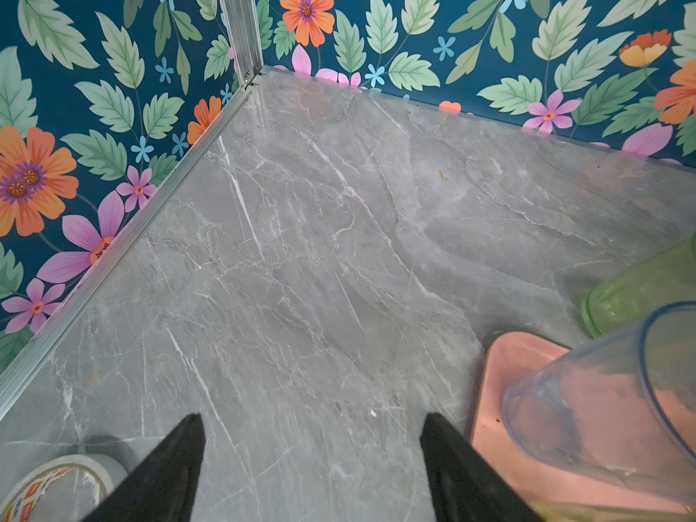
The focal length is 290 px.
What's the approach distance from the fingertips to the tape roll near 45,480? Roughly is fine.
approx. 3 inches
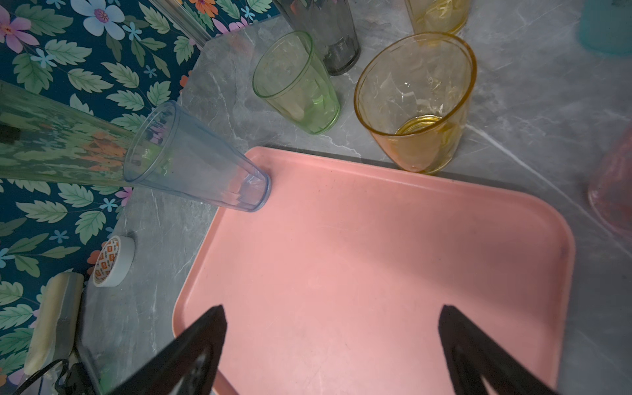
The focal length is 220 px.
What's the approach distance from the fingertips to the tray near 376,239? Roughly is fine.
approx. 5 inches
